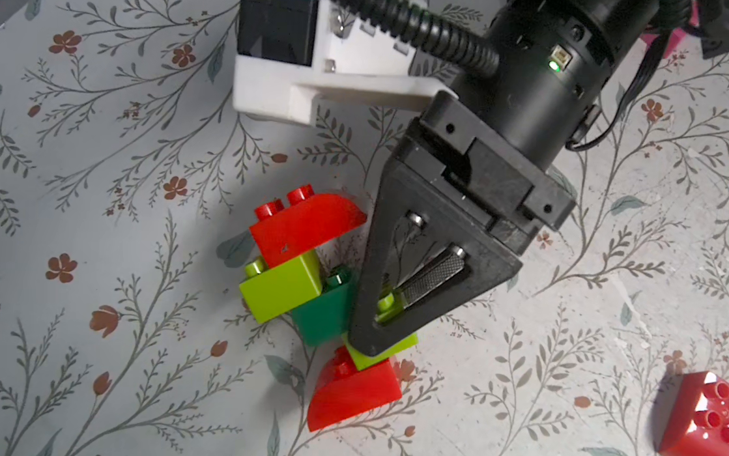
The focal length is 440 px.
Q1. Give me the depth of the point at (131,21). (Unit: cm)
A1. approximately 32.9 cm

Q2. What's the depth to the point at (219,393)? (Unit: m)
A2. approximately 0.241 m

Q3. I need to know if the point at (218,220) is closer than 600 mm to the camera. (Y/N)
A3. Y

